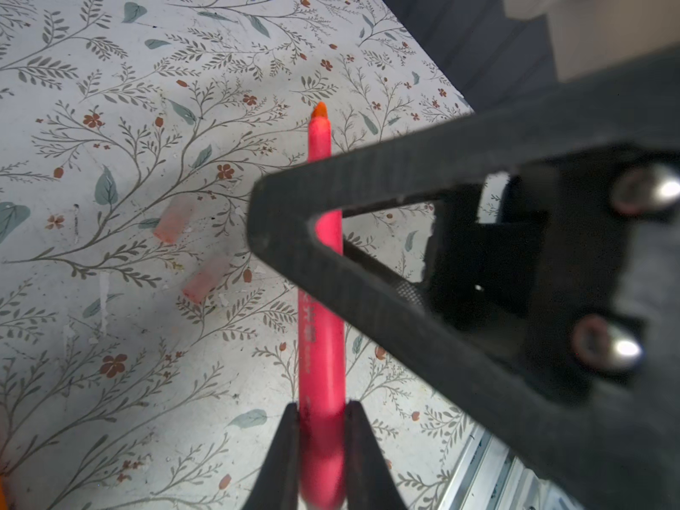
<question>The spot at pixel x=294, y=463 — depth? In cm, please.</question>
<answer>The distance between the lens and the spot at pixel x=294, y=463 is 6.7 centimeters.</answer>
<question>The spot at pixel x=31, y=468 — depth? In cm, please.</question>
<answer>The distance between the lens and the spot at pixel x=31, y=468 is 14.4 centimeters.</answer>
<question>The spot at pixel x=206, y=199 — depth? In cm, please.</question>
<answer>The distance between the lens and the spot at pixel x=206, y=199 is 23.7 centimeters.</answer>
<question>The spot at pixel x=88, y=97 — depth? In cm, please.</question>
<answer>The distance between the lens and the spot at pixel x=88, y=97 is 22.3 centimeters.</answer>
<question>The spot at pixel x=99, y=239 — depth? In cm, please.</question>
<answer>The distance between the lens and the spot at pixel x=99, y=239 is 19.3 centimeters.</answer>
